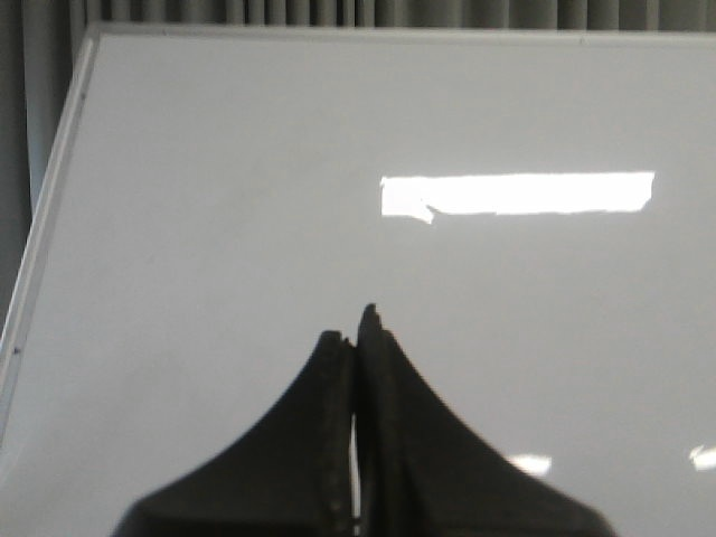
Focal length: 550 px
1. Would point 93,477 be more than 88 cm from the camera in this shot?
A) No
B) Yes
A
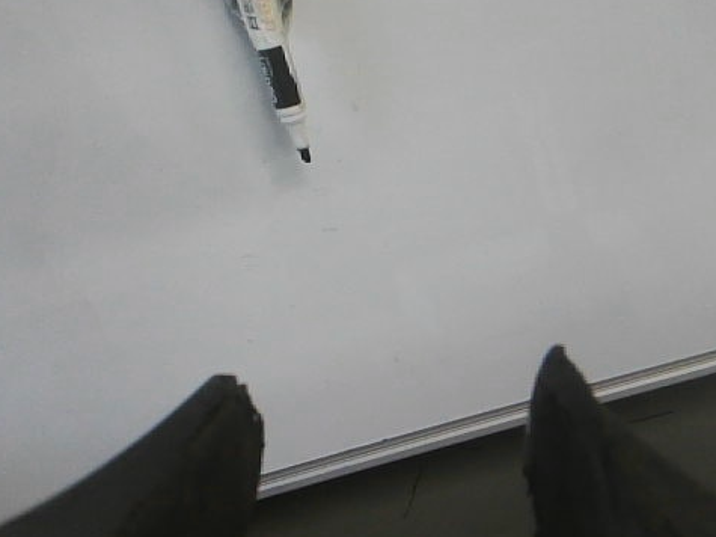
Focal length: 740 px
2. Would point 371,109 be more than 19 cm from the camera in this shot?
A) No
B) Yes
B
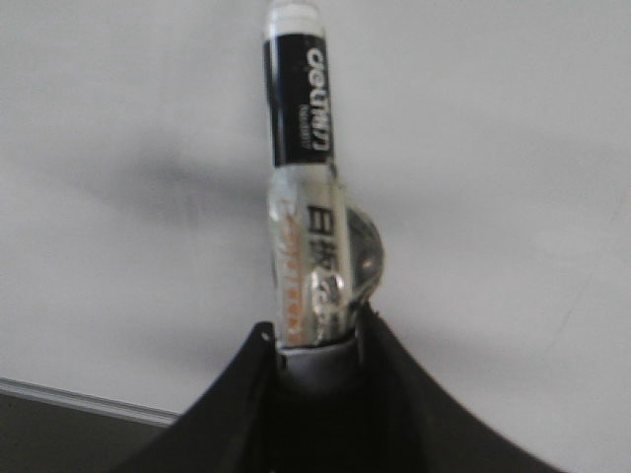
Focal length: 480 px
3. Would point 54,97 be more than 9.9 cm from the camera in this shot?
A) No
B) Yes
B
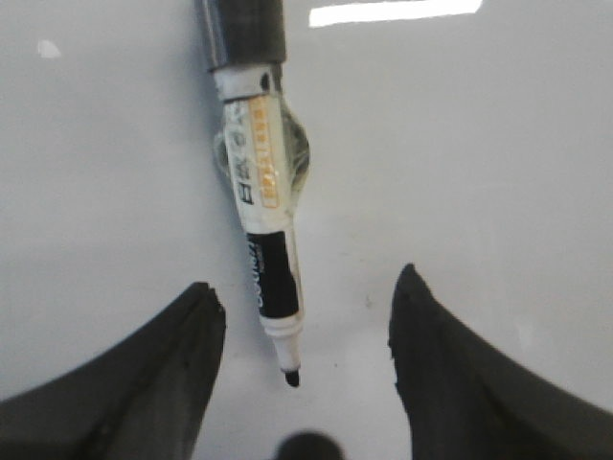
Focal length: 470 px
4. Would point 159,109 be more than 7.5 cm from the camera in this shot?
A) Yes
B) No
A
